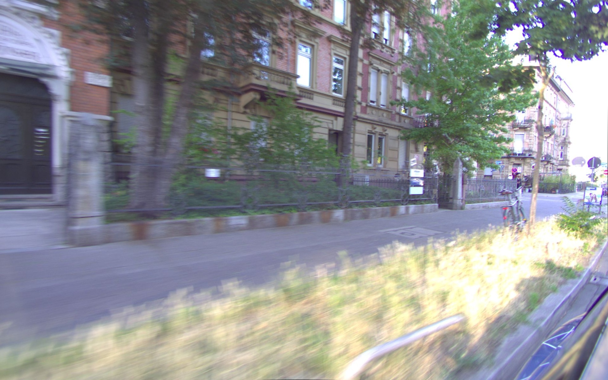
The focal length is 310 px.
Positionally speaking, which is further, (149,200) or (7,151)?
(7,151)

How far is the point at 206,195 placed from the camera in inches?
259

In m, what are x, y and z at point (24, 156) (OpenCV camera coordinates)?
(-7.25, -0.76, 8.28)

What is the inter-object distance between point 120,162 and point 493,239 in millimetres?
7073

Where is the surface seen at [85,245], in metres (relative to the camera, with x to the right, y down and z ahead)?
(-3.22, 0.85, 4.71)

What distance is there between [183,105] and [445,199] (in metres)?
10.8

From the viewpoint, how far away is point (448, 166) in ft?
45.8

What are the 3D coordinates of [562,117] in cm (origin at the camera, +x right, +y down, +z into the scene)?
(4327, -1089, 5184)

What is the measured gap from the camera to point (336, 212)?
26.9ft

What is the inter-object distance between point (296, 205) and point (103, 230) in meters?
4.01

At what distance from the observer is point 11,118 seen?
26.5 feet

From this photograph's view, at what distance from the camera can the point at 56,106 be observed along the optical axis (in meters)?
8.34

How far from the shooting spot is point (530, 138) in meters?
40.0

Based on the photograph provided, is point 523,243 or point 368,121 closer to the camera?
point 523,243

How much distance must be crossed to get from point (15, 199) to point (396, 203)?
10.6 meters

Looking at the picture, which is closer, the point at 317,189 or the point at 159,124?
the point at 159,124

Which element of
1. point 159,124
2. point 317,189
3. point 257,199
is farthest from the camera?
point 317,189

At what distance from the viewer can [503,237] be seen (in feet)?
20.6

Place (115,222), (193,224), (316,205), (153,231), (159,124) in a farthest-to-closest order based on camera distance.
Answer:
(316,205)
(159,124)
(193,224)
(153,231)
(115,222)

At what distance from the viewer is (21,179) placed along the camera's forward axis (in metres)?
8.22

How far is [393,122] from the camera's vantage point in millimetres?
18954

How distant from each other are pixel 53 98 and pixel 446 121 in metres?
15.8

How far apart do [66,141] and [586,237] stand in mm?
13179
